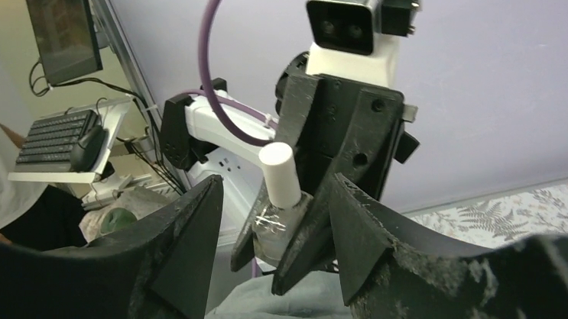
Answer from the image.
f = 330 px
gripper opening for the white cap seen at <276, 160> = 0.6 inches
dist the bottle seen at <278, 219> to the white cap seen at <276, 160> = 1.4 inches
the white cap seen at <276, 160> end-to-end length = 1.3 inches
